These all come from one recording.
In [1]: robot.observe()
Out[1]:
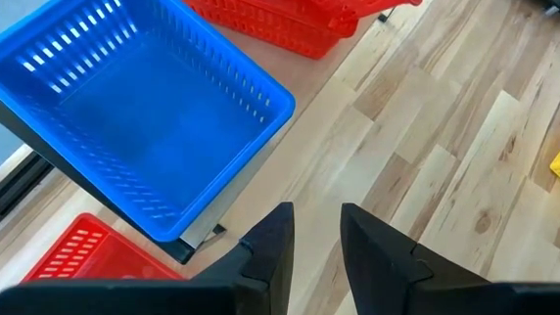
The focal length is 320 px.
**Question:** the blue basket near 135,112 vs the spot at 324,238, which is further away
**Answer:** the spot at 324,238

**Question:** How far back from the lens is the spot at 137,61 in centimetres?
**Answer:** 24.9 centimeters

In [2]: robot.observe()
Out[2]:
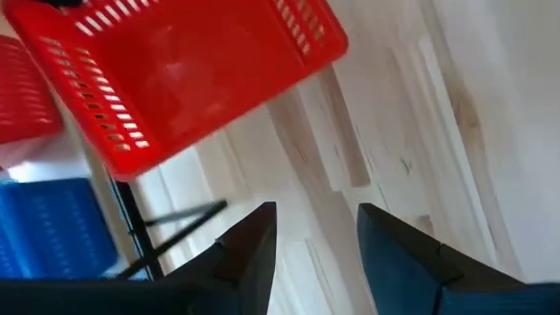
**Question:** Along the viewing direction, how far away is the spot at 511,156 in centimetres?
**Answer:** 24.1 centimeters

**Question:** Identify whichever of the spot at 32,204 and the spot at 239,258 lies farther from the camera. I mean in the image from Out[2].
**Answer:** the spot at 32,204

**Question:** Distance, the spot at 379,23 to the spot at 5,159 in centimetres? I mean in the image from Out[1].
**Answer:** 51.4 centimeters

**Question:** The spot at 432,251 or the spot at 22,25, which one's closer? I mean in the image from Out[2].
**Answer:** the spot at 432,251

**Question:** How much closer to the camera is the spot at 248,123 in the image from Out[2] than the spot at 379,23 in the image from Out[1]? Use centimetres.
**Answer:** 9.7 centimeters

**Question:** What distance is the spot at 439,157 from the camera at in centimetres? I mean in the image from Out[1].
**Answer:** 43.1 centimeters

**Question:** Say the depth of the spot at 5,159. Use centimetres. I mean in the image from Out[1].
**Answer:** 36.4 centimeters

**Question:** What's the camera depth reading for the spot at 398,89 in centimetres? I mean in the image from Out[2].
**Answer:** 27.7 centimeters

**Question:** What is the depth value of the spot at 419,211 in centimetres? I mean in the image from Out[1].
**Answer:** 40.7 centimeters

